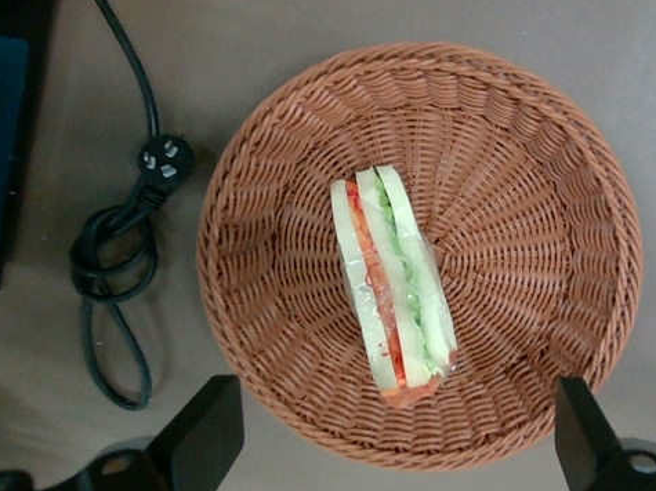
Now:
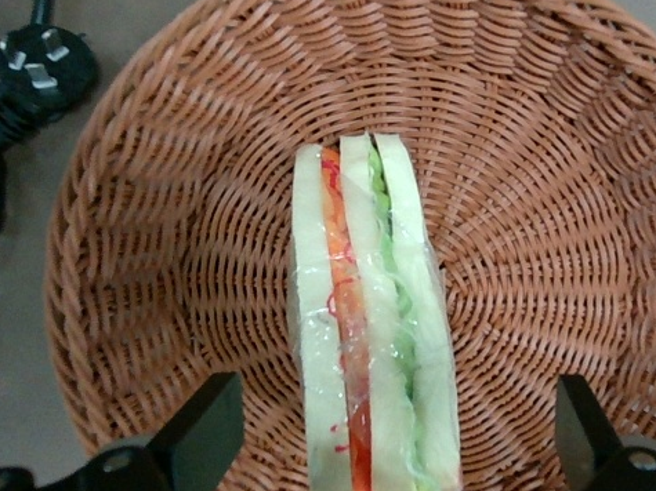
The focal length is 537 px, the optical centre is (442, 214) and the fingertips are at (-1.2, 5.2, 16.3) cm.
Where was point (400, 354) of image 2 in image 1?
[410, 301]
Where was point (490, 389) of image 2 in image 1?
[484, 313]
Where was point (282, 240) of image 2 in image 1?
[332, 242]
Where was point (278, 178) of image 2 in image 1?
[321, 203]
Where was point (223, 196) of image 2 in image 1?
[289, 220]
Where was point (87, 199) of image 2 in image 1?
[215, 241]
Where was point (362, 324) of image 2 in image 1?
[386, 288]
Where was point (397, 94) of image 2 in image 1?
[386, 135]
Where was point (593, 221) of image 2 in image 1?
[531, 193]
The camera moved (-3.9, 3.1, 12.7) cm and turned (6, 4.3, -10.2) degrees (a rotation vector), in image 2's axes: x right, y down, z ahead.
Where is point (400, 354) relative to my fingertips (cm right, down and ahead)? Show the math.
Match in image 1: (410, 301)
Lens distortion: small
With the camera's turn undone = (410, 301) rotated by (-6, -4.3, 10.2) degrees = (348, 350)
Disparity in x = 348 − 400 = -52 px
Pixels from centre = 348 − 442 = -94 px
Depth = (focal length × move right − pixels from centre × move ahead) ÷ disparity = (537 × (-3.9) − (-94) × 12.7) ÷ (-52) = (-2094.3 − (-1193.8)) ÷ (-52) = -900.5 ÷ (-52) = 17.3 cm
Right of the camera = (x − centre x) × depth ÷ focal length = (400 − 442) × 17.3 ÷ 537 = -1.4 cm
Down from the camera = (y − centre y) × depth ÷ focal length = (354 − 214) × 17.3 ÷ 537 = 4.5 cm
Offset = (right, down, depth) − fingertips = (-1.4, 4.5, 17.3) − (-1.2, 5.2, 16.3) = (-0.2, -0.7, 1.0) cm
If I closed now, would that point be between the fingertips? maybe
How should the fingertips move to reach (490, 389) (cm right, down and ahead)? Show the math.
Match in image 1: (484, 313)
Lens distortion: small
With the camera's turn undone = (484, 313) rotated by (-6, -4.3, 10.2) degrees = (421, 374)
Disparity in x = 421 − 490 = -69 px
Pixels from centre = 421 − 442 = -21 px
Depth = (focal length × move right − pixels from centre × move ahead) ÷ disparity = (537 × (-3.9) − (-21) × 12.7) ÷ (-69) = (-2094.3 − (-266.7)) ÷ (-69) = -1827.6 ÷ (-69) = 26.5 cm
Right of the camera = (x − centre x) × depth ÷ focal length = (490 − 442) × 26.5 ÷ 537 = 2.4 cm
Down from the camera = (y − centre y) × depth ÷ focal length = (389 − 214) × 26.5 ÷ 537 = 8.6 cm
Offset = (right, down, depth) − fingertips = (2.4, 8.6, 26.5) − (-1.2, 5.2, 16.3) = (3.6, 3.4, 10.2) cm
If I closed now, would that point be between the fingertips? no
